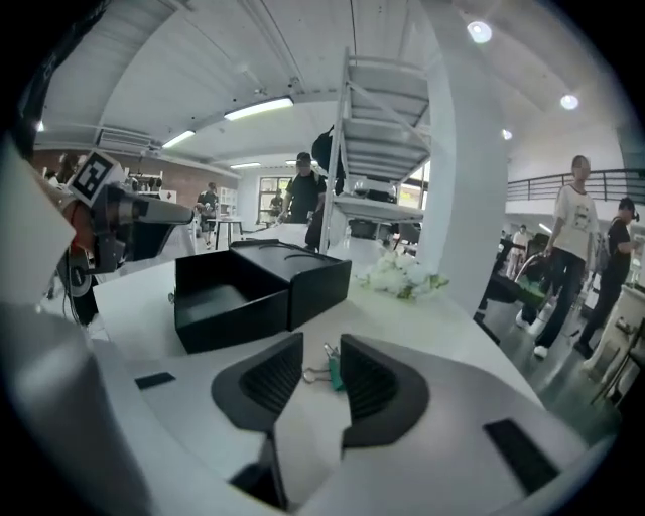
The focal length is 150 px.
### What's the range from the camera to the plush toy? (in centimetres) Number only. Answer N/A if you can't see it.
N/A

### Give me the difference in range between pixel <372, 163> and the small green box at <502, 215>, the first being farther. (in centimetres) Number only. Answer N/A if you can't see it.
N/A

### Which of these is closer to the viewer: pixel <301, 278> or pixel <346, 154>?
pixel <301, 278>

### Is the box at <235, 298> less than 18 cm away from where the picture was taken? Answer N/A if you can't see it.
nope

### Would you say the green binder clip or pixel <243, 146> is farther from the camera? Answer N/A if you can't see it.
pixel <243, 146>

